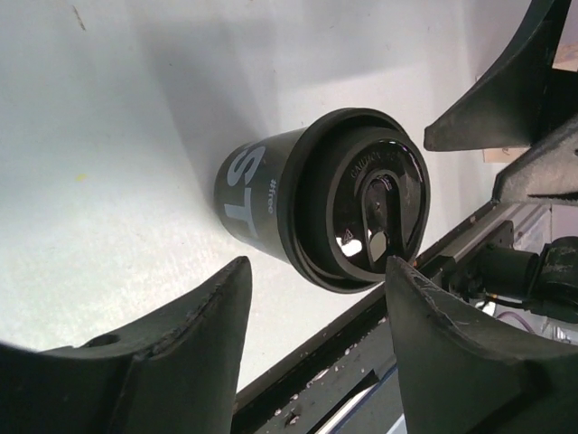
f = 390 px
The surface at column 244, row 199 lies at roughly 8.0 in from the camera.
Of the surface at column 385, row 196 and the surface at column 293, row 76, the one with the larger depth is the surface at column 293, row 76.
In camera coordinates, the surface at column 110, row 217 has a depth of 8.2 in.
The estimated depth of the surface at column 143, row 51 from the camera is 8.3 in.
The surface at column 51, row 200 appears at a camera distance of 7.5 in.
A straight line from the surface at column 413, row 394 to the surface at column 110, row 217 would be 6.7 in long.
